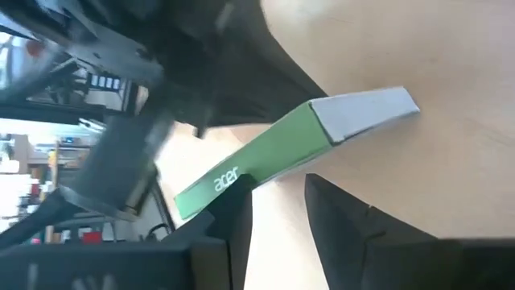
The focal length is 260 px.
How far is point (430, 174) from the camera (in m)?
0.12
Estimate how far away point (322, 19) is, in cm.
17.3
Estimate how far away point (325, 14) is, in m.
0.17
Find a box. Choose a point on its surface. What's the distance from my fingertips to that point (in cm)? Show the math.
Where the fingertips would meet: at (282, 188), depth ≈ 10.9 cm
Box: at (330, 119), depth ≈ 8.3 cm
Ahead = object depth − fingertip depth = 8.3 − 10.9 = -2.6 cm
Right of the fingertips ≈ 1.3 cm
Down from the fingertips ≈ -2.6 cm
Straight-line distance = √(ahead² + right² + down²) = √((-2.6)² + 1.3² + (-2.6)²) = 3.9 cm
